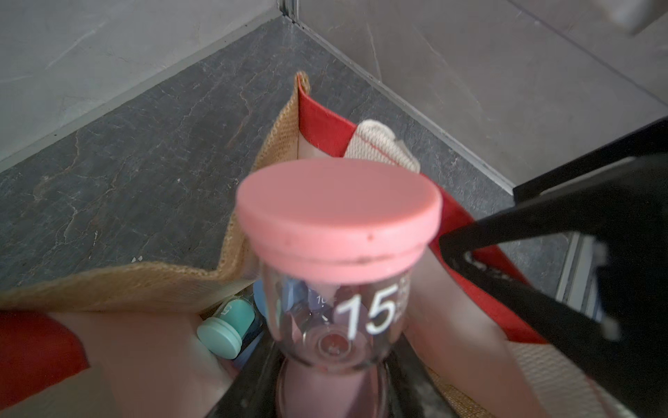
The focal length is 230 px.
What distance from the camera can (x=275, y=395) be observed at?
0.238 ft

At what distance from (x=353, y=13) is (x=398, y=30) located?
10.0 cm

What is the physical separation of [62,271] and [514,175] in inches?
28.58

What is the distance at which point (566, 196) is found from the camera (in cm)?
6.1

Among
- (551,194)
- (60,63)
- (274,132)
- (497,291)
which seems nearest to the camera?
(551,194)

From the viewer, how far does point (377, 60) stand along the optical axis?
49.5cm

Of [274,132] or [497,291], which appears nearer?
[497,291]

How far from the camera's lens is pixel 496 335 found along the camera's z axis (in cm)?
12.5

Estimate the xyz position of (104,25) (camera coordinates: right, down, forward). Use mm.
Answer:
(-324, -231, 330)

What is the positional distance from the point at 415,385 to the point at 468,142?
52.3 centimetres

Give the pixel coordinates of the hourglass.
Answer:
[339,231]

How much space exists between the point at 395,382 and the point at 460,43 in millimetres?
471

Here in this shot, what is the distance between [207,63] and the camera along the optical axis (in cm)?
42.8

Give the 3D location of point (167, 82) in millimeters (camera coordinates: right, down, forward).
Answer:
(-284, -190, 400)

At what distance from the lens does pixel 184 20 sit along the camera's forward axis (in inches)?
15.86

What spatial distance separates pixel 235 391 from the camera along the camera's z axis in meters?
0.063

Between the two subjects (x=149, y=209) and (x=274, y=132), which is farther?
(x=149, y=209)

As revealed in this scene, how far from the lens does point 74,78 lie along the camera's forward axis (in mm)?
335
